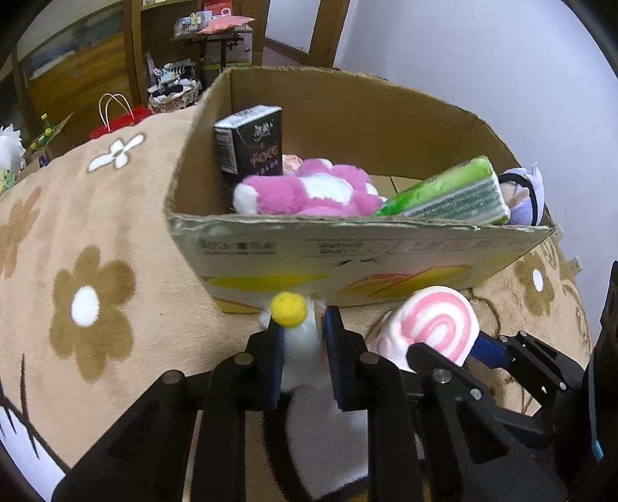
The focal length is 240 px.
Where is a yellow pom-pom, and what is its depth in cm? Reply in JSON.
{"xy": [289, 303], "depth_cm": 10.2}
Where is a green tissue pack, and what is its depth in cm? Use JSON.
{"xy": [448, 197], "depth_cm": 9.3}
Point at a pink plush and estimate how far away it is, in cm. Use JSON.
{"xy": [309, 189], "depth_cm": 12.9}
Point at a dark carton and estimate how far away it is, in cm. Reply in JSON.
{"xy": [251, 143], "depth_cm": 13.1}
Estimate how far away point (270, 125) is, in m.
0.14
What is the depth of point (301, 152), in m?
0.21
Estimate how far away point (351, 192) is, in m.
0.15
